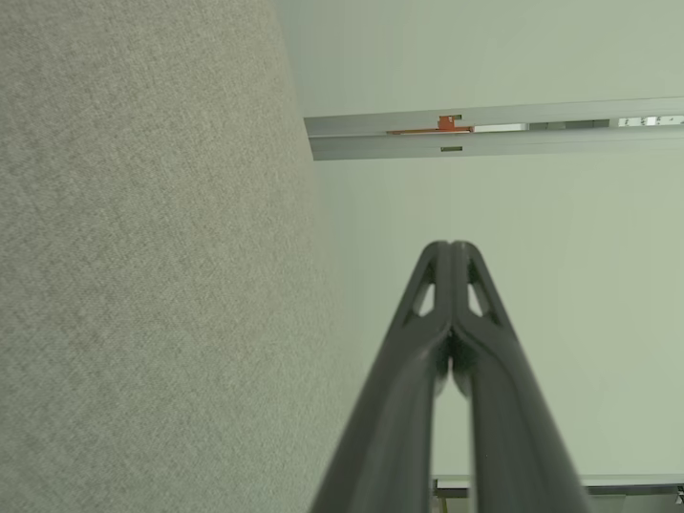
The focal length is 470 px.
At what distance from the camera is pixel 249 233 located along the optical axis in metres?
0.313

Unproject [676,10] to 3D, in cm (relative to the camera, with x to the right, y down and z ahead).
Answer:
(44.8, -33.5, 53.6)

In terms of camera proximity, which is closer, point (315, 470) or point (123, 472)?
point (123, 472)

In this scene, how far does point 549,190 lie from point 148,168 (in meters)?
0.672

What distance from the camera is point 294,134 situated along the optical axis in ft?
1.316

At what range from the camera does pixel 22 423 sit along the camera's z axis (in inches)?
6.98

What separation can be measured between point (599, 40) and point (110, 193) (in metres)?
0.649

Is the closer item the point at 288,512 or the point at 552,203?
the point at 288,512

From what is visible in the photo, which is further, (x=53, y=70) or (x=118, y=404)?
(x=118, y=404)

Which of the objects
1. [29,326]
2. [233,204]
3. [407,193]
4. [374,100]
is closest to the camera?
[29,326]

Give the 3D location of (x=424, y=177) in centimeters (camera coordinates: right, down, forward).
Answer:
(14.0, -13.5, 77.6)

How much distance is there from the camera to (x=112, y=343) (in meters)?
0.210

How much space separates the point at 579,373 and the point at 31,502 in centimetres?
102.9

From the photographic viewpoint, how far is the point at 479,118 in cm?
69.5

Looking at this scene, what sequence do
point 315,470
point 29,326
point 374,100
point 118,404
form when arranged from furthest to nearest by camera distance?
1. point 374,100
2. point 315,470
3. point 118,404
4. point 29,326

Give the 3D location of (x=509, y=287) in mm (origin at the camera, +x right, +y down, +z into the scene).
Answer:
(324, 60, 870)

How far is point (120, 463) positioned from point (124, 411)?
0.070ft

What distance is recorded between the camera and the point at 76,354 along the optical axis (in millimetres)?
196

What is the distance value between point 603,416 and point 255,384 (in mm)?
1041

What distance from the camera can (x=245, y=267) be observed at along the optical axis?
1.002 feet

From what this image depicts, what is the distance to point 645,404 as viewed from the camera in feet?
3.254

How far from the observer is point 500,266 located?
2.781ft

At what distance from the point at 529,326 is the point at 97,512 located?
2.822 feet
